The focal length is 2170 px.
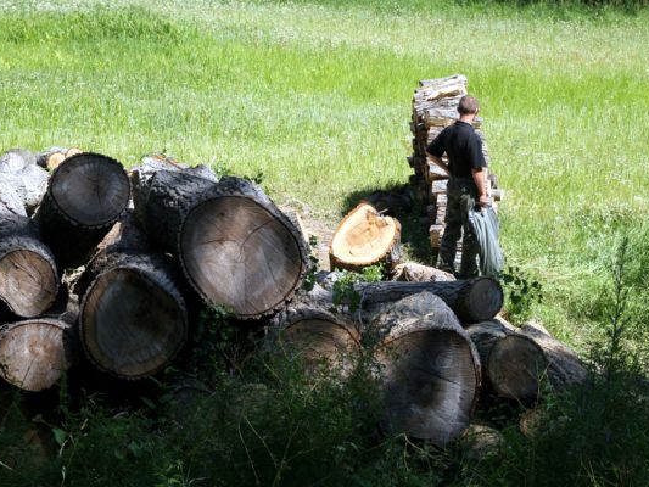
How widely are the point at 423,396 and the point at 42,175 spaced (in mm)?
7585

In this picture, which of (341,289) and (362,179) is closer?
(341,289)

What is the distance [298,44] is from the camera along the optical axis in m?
48.7

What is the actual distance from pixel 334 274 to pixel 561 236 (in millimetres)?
7685

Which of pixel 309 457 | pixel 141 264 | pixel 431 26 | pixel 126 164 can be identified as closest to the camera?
pixel 309 457

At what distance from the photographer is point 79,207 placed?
1371 centimetres

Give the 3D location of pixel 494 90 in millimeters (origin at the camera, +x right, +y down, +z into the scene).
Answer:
(3376, -3026, 43058)

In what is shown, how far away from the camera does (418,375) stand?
12.1 m

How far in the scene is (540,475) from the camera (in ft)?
34.3

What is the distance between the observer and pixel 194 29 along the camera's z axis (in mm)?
48629

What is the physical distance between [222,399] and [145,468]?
2.18 ft

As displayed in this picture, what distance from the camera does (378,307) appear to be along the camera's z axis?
13593 millimetres

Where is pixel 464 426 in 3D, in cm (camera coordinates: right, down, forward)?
(77, 101, 1200)

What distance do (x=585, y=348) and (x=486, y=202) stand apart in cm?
337

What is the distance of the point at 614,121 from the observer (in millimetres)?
38462

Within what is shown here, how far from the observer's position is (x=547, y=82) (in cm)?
4477

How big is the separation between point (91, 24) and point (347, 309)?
111ft

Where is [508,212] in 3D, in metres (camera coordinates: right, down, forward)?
(2.18, -0.37, 25.79)

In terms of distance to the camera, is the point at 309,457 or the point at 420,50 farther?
the point at 420,50

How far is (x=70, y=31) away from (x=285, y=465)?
121ft

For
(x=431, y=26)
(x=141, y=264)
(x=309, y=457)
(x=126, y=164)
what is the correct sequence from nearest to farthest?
(x=309, y=457)
(x=141, y=264)
(x=126, y=164)
(x=431, y=26)

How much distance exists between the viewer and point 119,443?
1055 centimetres

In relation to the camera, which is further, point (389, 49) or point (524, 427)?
point (389, 49)
